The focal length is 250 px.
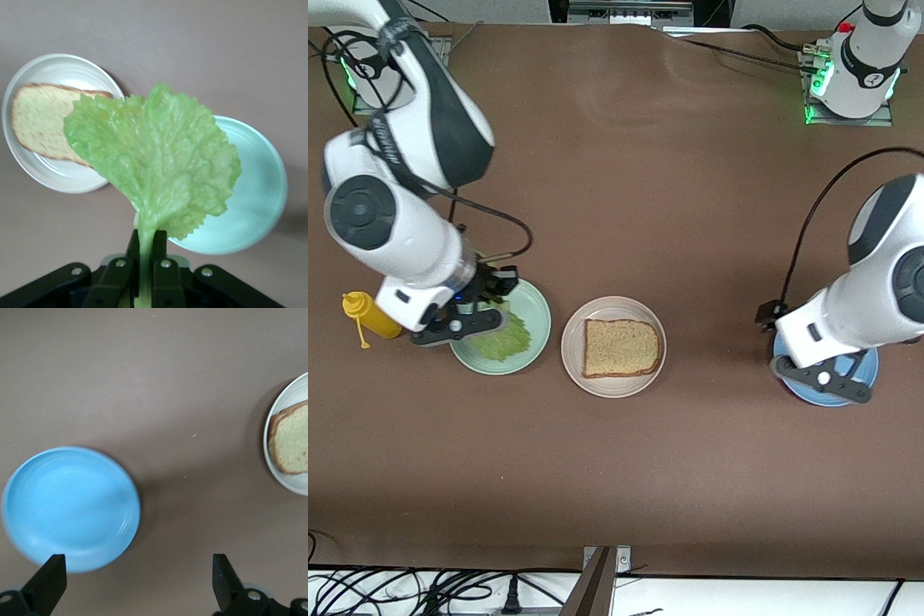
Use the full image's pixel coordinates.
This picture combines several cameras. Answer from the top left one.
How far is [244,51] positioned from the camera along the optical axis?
321 mm

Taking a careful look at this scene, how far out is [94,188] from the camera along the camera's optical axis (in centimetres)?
37.6

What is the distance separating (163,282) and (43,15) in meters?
0.40

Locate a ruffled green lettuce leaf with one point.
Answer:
(159, 160)

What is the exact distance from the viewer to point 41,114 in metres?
0.37

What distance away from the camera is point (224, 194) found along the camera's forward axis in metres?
0.15

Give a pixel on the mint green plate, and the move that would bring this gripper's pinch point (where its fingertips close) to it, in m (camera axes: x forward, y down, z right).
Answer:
(256, 193), offset (0.183, -0.004, 0.148)

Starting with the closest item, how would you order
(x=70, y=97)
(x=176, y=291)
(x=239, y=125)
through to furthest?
(x=176, y=291) < (x=239, y=125) < (x=70, y=97)

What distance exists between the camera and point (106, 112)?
0.496ft

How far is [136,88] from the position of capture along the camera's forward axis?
36.0 centimetres

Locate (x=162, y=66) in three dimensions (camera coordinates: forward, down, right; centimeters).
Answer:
(34.7, -12.2, 1.2)

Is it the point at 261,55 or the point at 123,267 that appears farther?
the point at 261,55

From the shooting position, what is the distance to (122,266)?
0.12 meters

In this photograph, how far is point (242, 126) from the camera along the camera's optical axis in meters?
0.31

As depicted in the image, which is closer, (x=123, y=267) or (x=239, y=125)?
(x=123, y=267)

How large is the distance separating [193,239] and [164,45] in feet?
0.93

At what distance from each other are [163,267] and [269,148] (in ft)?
0.83

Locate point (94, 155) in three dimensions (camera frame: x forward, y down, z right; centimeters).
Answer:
(14.5, 0.1, -3.4)

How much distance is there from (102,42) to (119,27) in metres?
0.03
